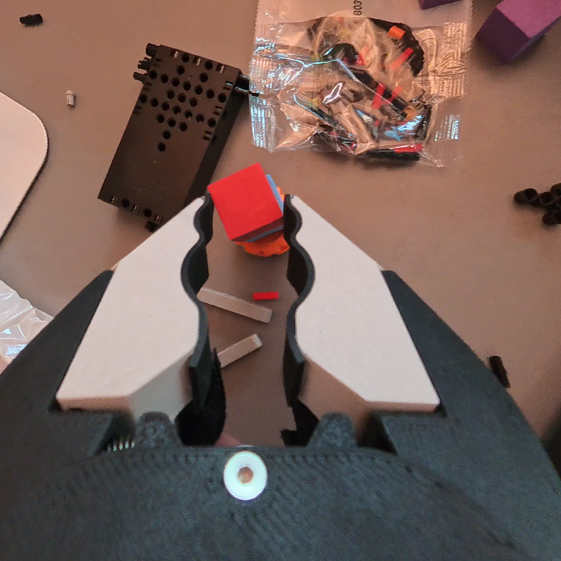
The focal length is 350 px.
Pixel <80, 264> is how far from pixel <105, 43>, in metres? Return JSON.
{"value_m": 0.160}
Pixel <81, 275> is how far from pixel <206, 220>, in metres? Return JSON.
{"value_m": 0.159}
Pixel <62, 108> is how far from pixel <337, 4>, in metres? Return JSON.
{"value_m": 0.201}
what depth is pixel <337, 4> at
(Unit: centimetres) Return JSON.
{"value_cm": 19.1}
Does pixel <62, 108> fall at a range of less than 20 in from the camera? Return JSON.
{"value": true}
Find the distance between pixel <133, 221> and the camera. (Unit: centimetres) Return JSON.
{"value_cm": 22.4}
